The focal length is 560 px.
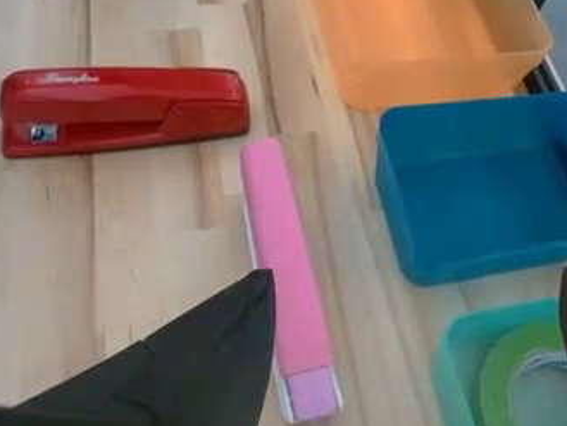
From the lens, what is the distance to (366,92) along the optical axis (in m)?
0.456

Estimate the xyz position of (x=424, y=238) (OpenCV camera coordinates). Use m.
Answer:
(0.112, 0.020, 0.432)

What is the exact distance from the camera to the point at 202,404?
72 millimetres

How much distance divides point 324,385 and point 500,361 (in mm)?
122

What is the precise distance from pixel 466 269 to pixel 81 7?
0.407m

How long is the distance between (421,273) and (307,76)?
21.3 cm

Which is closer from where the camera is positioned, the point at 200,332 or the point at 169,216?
the point at 200,332

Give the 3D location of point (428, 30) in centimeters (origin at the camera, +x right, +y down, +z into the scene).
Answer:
(14.4, -18.1, 53.5)

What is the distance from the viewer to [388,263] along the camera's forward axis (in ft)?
1.381

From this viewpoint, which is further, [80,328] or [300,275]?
[80,328]

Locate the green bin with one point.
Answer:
(454, 357)

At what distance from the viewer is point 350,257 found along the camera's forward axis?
422 mm

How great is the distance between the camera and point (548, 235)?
0.429m

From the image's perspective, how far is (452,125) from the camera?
1.402ft

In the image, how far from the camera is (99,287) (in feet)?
1.337

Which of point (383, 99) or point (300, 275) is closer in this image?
point (300, 275)

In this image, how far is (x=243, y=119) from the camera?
0.455 metres

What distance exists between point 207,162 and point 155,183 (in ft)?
0.138
